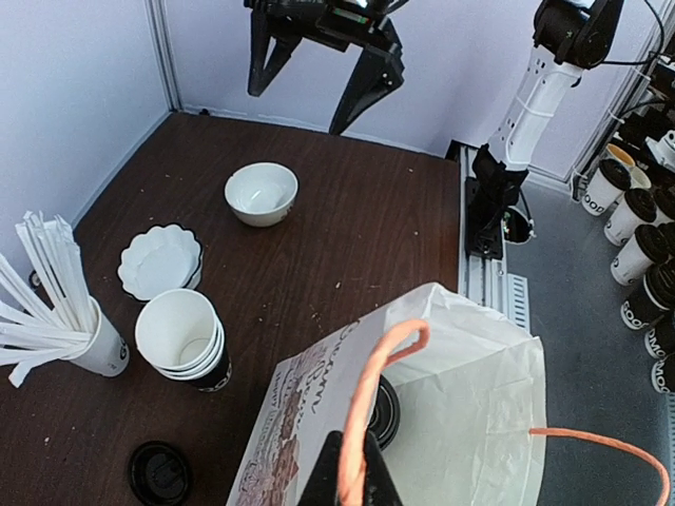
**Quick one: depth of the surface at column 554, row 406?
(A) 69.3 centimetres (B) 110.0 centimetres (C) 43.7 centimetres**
C

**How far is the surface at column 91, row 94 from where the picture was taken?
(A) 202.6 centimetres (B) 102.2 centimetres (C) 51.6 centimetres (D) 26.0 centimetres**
C

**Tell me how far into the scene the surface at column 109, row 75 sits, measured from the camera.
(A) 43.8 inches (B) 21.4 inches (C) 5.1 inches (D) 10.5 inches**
B

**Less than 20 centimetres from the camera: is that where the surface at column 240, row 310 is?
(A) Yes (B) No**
B

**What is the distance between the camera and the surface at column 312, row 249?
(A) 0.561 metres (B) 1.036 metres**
A

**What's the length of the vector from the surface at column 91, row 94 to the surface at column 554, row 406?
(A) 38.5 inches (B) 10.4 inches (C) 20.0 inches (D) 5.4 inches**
A

